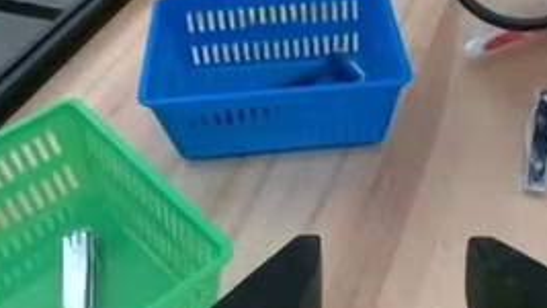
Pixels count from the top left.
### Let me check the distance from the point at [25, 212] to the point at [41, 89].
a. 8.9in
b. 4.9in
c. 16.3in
b

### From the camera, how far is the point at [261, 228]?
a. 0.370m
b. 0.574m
a

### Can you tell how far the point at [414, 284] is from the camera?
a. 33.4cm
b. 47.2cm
a

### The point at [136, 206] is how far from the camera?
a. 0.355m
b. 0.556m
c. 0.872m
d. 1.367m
a

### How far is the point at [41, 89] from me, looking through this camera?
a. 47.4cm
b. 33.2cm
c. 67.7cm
a

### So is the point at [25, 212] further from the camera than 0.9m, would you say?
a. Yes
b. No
b

